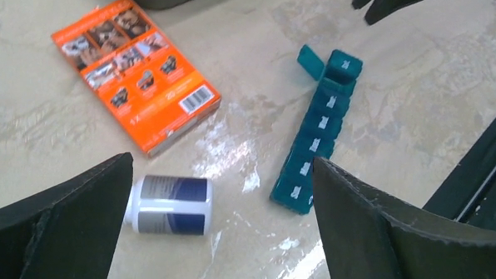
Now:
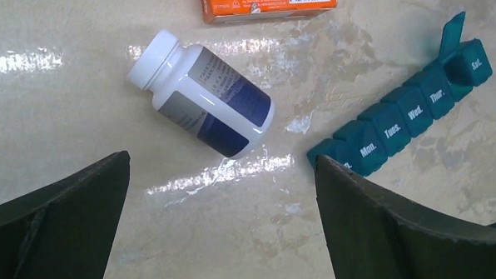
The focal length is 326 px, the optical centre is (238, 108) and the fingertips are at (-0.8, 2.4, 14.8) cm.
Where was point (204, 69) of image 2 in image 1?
[149, 188]
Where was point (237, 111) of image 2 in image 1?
[185, 200]
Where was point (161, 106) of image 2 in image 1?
[137, 228]
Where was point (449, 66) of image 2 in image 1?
[330, 76]
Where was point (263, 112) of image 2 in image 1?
[203, 190]
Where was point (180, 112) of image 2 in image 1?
[151, 224]
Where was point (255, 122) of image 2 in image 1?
[201, 200]
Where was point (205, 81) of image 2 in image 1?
[153, 195]
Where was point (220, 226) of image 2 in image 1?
out of view
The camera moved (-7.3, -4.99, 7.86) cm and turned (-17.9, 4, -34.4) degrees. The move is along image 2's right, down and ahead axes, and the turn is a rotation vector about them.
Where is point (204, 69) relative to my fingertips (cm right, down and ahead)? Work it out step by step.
Match in image 1: (149, 188)
Lens distortion: small
With the camera's turn undone = (149, 188) rotated by (17.9, -4, 34.4) degrees = (125, 19)
Shift in x = 125 - 204 = -79 px
Pixels from centre = 125 - 238 = -113 px
Depth = (focal length * move right - pixels from centre * move ahead) / shift = (326 * (-7.3) - (-113) * 7.86) / (-79) = (-2379.8 - (-888.18)) / (-79) = -1491.62 / (-79) = 18.9 cm
Right of the camera = (x - centre x) * depth / focal length = (204 - 238) * 18.9 / 326 = -2.0 cm
Down from the camera = (y - centre y) * depth / focal length = (69 - 108) * 18.9 / 326 = -2.3 cm
Offset = (right, down, depth) - fingertips = (-2.0, -2.3, 18.9) - (-0.8, 2.4, 14.8) = (-1.2, -4.7, 4.1) cm
If I closed now, would that point be between the fingertips? no
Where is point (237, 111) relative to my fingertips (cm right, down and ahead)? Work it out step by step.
Match in image 1: (185, 200)
Lens distortion: small
With the camera's turn undone = (185, 200) rotated by (17.9, -4, 34.4) degrees = (151, 50)
Shift in x = 151 - 237 = -86 px
Pixels from centre = 151 - 238 = -87 px
Depth = (focal length * move right - pixels from centre * move ahead) / shift = (326 * (-7.3) - (-87) * 7.86) / (-86) = (-2379.8 - (-683.82)) / (-86) = -1695.98 / (-86) = 19.7 cm
Right of the camera = (x - centre x) * depth / focal length = (237 - 238) * 19.7 / 326 = -0.1 cm
Down from the camera = (y - centre y) * depth / focal length = (111 - 108) * 19.7 / 326 = 0.2 cm
Offset = (right, down, depth) - fingertips = (-0.1, 0.2, 19.7) - (-0.8, 2.4, 14.8) = (0.7, -2.2, 4.9) cm
If I closed now, would that point be between the fingertips? no
